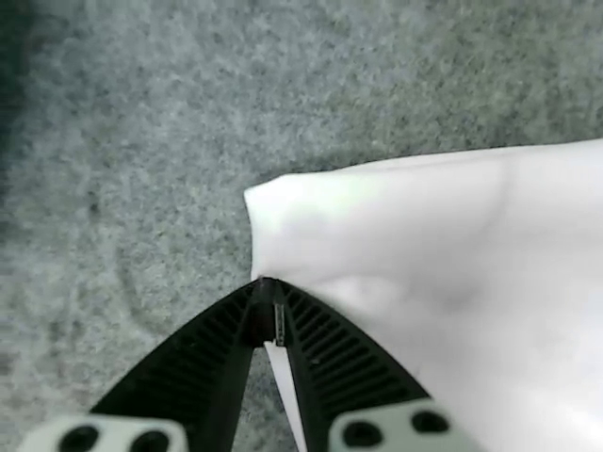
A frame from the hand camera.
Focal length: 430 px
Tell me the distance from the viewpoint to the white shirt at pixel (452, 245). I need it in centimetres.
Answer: Approximately 12.3 cm.
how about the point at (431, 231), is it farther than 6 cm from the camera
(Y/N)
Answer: Y.
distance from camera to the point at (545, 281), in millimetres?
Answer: Approximately 127 mm.
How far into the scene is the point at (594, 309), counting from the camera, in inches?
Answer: Approximately 5.1 in.
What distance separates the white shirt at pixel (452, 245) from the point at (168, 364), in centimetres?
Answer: Approximately 8.3 cm.
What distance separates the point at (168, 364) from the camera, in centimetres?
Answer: Approximately 8.7 cm.
